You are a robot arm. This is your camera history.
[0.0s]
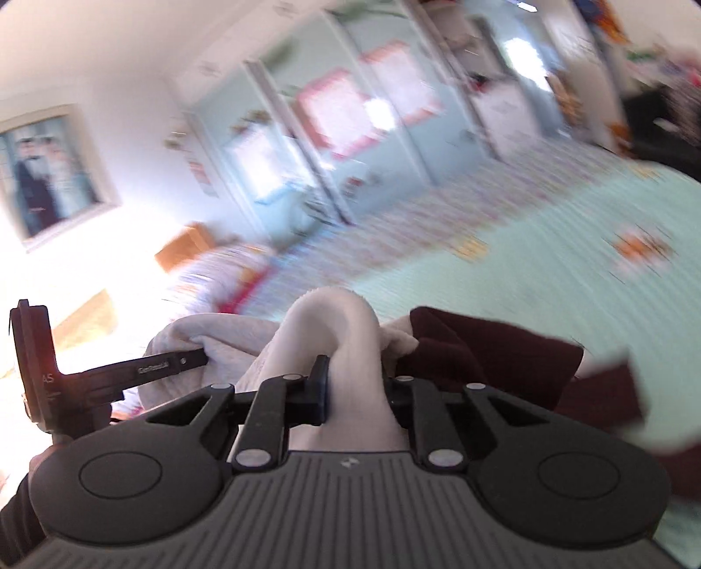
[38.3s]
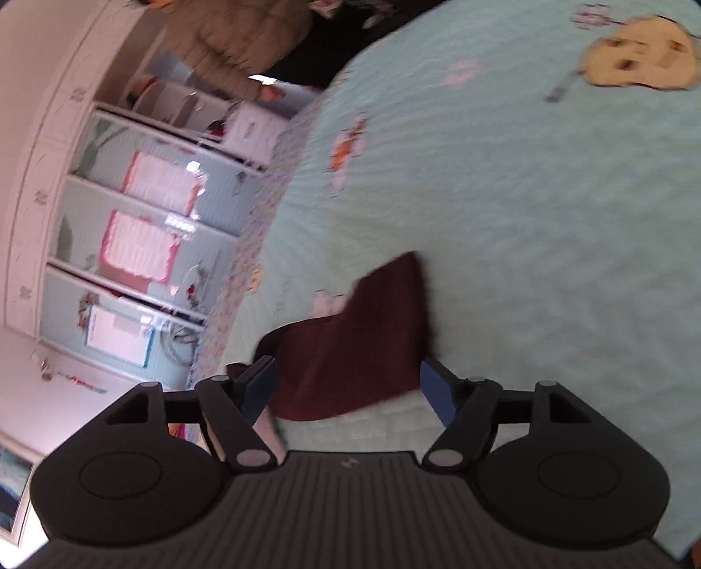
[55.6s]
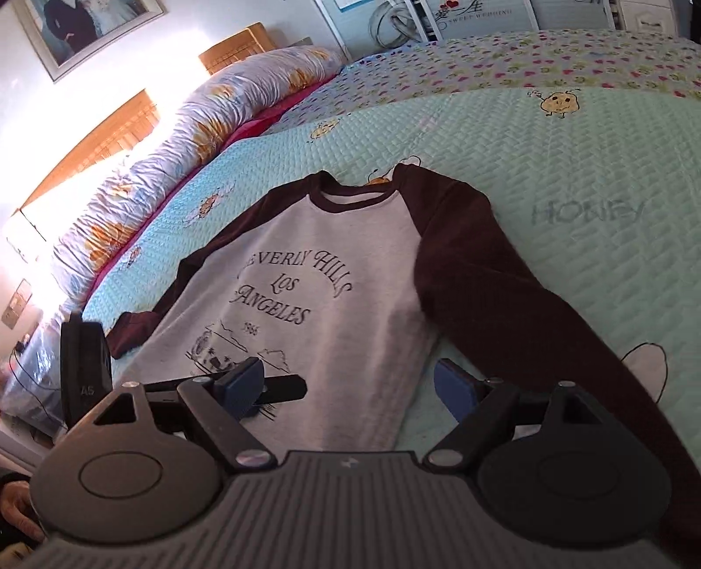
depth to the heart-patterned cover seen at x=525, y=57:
0.62 m
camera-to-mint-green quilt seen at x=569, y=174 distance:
0.30 m
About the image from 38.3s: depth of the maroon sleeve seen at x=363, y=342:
0.24 m
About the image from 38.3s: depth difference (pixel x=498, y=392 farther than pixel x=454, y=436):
0.02 m
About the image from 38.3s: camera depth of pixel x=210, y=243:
2.28 m
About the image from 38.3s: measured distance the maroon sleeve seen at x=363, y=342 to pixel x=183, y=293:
2.45 m
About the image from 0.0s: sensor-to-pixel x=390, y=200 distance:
2.48 m
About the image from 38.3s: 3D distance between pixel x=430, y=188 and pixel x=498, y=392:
0.20 m
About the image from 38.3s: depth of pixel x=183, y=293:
2.31 m
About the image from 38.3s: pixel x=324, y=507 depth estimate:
0.04 m
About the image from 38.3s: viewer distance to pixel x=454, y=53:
0.27 m
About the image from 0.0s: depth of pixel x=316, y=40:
1.94 m
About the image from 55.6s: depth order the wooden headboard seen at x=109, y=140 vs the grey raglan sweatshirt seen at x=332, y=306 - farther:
The wooden headboard
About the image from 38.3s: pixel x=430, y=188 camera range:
0.25 m
